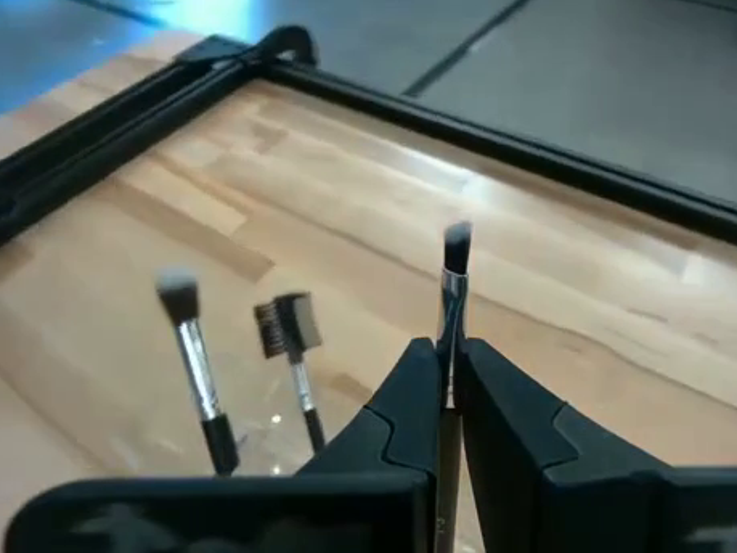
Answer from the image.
[request] From where this photo was taken, how far away is the surface at x=662, y=238?
A) 236 millimeters B) 362 millimeters C) 154 millimeters D) 556 millimeters
[reply] B) 362 millimeters
[request] Find the difference in distance from the camera, the surface at x=286, y=90 versus the surface at x=285, y=441.
A) 127 millimeters B) 65 millimeters C) 245 millimeters
[reply] C) 245 millimeters
[request] Estimate the distance from the camera to the surface at x=710, y=192.
A) 1564 millimeters B) 724 millimeters C) 3375 millimeters D) 7283 millimeters
[reply] A) 1564 millimeters
[request] Distance between the surface at x=646, y=21 and the surface at x=286, y=90 please
A) 2443 millimeters B) 4630 millimeters
[reply] A) 2443 millimeters
[request] In this picture, how far from the camera is the surface at x=187, y=26?
A) 769 millimeters B) 1448 millimeters C) 2726 millimeters D) 5132 millimeters
[reply] C) 2726 millimeters
